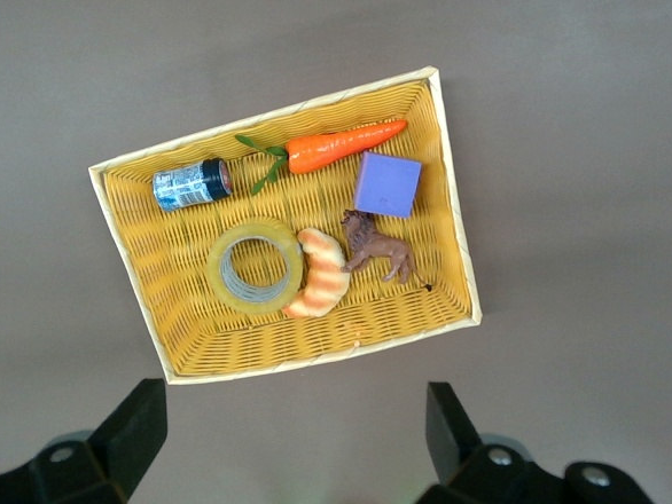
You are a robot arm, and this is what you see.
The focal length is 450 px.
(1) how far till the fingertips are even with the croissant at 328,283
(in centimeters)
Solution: Close to 36.6 cm.
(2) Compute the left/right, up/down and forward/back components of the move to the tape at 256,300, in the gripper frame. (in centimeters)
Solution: Shift 7.3 cm left, 6.6 cm down and 36.2 cm forward.
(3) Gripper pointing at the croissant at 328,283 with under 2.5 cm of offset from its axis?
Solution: no
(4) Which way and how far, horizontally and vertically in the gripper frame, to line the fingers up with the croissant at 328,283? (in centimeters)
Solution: Move 1.3 cm right and 4.6 cm down.
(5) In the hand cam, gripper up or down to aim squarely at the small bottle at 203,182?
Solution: The answer is up.
